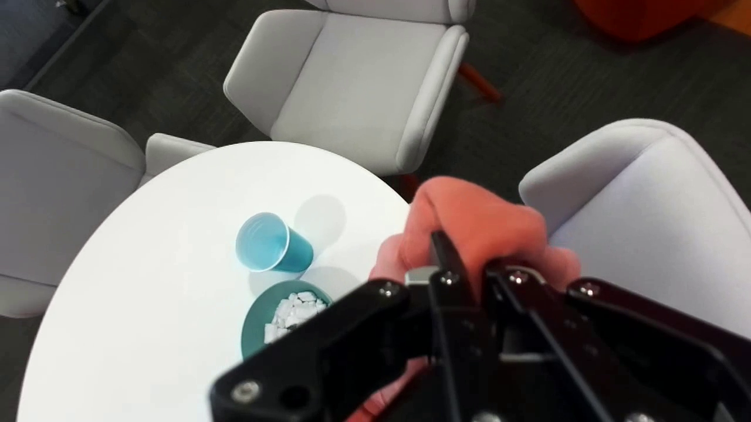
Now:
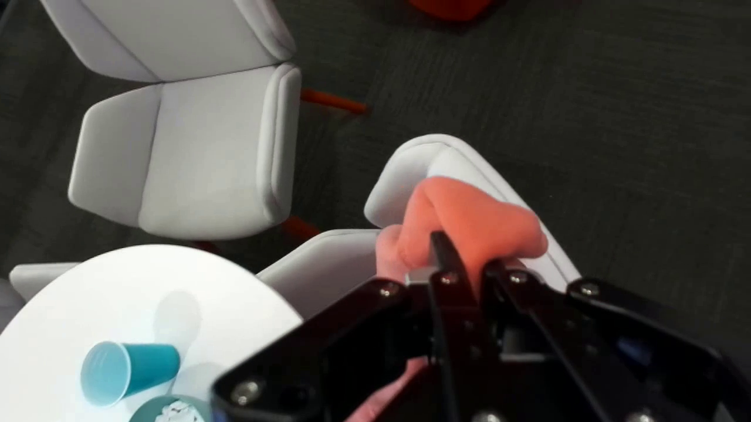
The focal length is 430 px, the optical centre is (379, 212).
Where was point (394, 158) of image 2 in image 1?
[595, 134]
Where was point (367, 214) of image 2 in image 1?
[522, 186]
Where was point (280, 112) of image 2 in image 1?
[450, 67]
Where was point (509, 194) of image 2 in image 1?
[733, 199]
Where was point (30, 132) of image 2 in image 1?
[172, 27]
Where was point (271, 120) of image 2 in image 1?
[440, 72]
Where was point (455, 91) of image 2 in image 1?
[597, 108]
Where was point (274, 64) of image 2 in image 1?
[446, 24]
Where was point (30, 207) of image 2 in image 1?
[152, 94]
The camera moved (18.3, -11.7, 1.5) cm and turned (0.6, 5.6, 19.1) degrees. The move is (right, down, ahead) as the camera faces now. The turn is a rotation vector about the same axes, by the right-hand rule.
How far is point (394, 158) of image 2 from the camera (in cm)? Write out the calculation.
In image 1: (595, 134)
Lens distortion: small
With the camera's turn undone = (595, 134) rotated by (-0.6, -5.6, -19.1) degrees = (510, 85)
Parallax in x = 510 - 394 = 116 px
Pixels from centre = 510 - 379 = 131 px
Depth = (focal length * move right - pixels from centre * move ahead) / parallax = (430 * 18.3 - 131 * 1.5) / 116 = (7869 - 196.5) / 116 = 7672.5 / 116 = 66.1 cm
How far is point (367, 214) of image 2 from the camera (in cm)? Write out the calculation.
In image 1: (522, 186)
Lens distortion: small
With the camera's turn undone = (522, 186) rotated by (-0.6, -5.6, -19.1) degrees = (462, 154)
Parallax in x = 462 - 367 = 95 px
Pixels from centre = 462 - 379 = 83 px
Depth = (focal length * move right - pixels from centre * move ahead) / parallax = (430 * 18.3 - 83 * 1.5) / 95 = (7869 - 124.5) / 95 = 7744.5 / 95 = 81.5 cm
